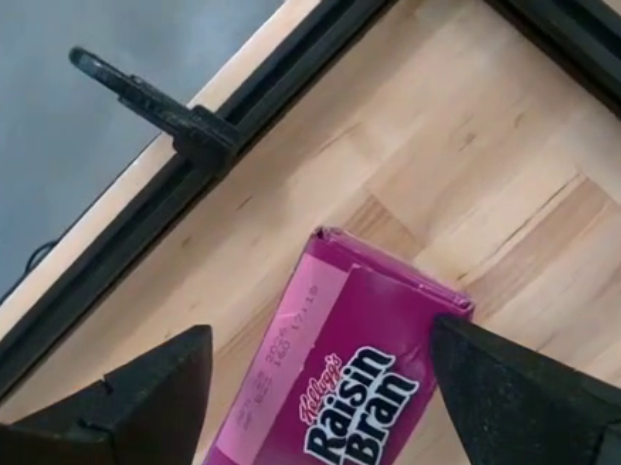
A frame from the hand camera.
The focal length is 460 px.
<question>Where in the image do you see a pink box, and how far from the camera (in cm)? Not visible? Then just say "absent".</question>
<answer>(339, 372), 11.7 cm</answer>
